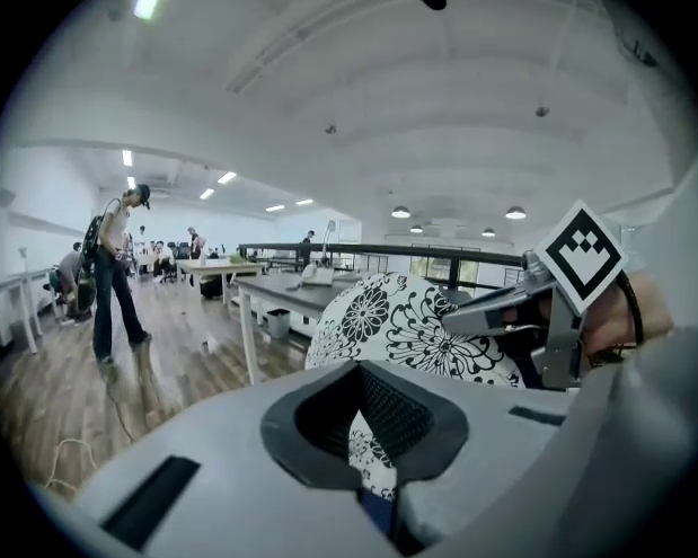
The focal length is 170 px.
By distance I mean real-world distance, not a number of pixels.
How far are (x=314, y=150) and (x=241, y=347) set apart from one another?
400.1 cm

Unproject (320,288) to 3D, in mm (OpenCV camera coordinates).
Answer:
(-136, 44, 815)

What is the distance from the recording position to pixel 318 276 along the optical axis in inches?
36.50

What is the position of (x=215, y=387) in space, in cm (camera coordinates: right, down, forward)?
(-93.4, 75.8, 90.2)

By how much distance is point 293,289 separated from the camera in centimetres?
74.6

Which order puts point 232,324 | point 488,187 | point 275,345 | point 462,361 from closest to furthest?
point 462,361, point 275,345, point 232,324, point 488,187

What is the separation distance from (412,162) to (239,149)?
3.994 meters

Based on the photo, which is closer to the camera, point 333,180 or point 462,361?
point 462,361

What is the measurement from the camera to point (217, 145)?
5.626ft

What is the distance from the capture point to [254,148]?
2210 mm

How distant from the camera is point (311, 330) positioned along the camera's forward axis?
5.918ft

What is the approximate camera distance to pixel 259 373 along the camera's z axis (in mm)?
1141

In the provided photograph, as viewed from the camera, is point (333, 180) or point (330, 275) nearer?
point (330, 275)

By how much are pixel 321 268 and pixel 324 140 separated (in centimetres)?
399.7

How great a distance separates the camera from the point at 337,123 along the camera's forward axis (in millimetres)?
2764

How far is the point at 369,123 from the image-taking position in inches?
106.22

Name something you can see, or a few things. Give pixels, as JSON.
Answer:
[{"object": "cushion", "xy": [397, 324]}, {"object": "person", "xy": [115, 273]}]

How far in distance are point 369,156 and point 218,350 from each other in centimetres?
499.0
